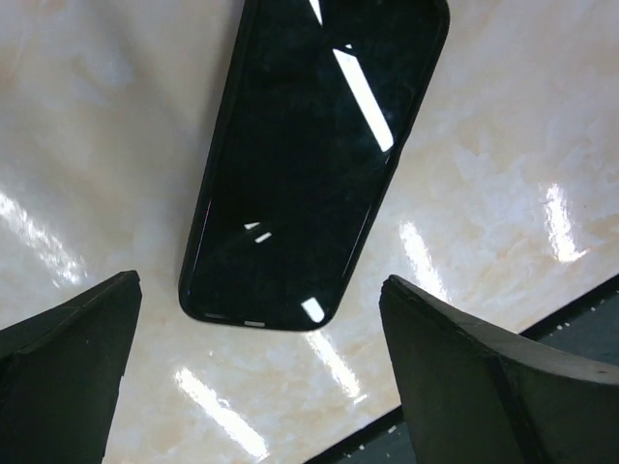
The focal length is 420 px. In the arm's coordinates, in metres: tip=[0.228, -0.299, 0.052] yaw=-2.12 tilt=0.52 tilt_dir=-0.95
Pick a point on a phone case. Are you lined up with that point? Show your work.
Phone case: pixel (200, 217)
Going straight down, the gripper lands at: (241, 251)
Gap right in the image ≈ -0.016 m
Gap up in the image ≈ 0.016 m
Image right, in the arm's axes = (cos(yaw), sin(yaw)) = (cos(-2.12), sin(-2.12)) = (-0.522, -0.853)
Image up, in the arm's axes = (-sin(yaw), cos(yaw)) = (0.853, -0.522)
Move = gap right * image right + gap up * image up = -0.016 * (-0.522, -0.853) + 0.016 * (0.853, -0.522) = (0.022, 0.005) m
Goal = tip + move = (0.228, -0.299) + (0.022, 0.005) = (0.250, -0.294) m
Distance to move = sqrt(0.022^2 + 0.005^2) = 0.023 m
Lined up (within 0.02 m)? 0.023 >= 0.02, so no
